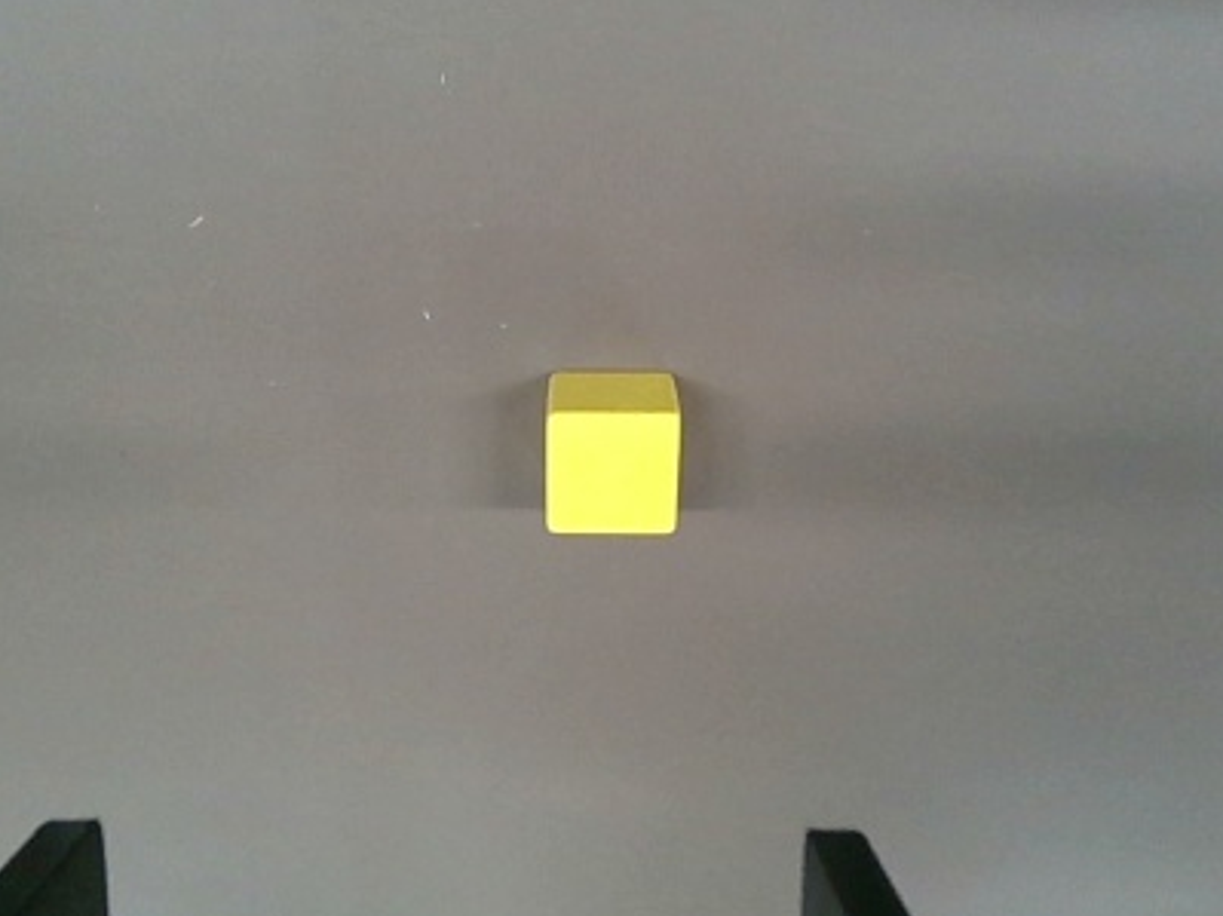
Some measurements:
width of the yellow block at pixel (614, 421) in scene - 1.9 inches.
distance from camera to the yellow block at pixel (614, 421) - 17.1 inches.
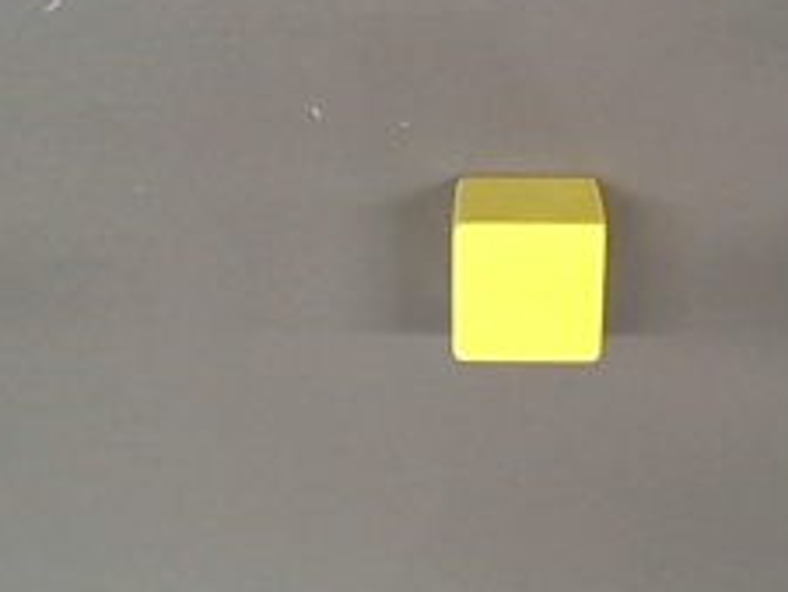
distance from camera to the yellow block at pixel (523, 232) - 17.1 inches.
